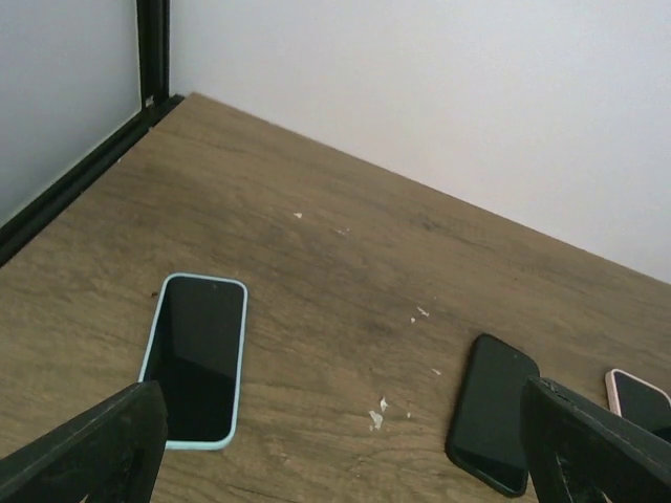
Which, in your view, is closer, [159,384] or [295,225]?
[159,384]

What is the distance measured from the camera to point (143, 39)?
534mm

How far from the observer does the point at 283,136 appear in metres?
0.593

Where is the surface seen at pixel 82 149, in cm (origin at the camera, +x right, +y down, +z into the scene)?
(-31.5, -12.9, 49.7)

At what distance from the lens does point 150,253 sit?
40.0 cm

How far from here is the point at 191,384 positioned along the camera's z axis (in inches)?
12.69

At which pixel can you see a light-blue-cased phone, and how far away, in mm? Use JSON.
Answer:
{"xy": [194, 358], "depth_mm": 336}

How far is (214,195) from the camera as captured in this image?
47.6 centimetres

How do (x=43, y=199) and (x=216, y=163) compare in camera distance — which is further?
(x=216, y=163)

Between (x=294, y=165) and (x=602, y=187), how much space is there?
42.8 cm

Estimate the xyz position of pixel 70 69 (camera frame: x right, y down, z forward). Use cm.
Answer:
(-28.6, -19.8, 43.2)

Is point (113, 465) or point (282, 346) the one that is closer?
point (113, 465)

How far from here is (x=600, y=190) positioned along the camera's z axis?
570 mm

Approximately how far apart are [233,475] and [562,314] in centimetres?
43.9

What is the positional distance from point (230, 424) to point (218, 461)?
0.027 meters

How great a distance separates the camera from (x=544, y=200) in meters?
0.601

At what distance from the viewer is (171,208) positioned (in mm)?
445

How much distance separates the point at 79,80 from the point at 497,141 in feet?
1.687
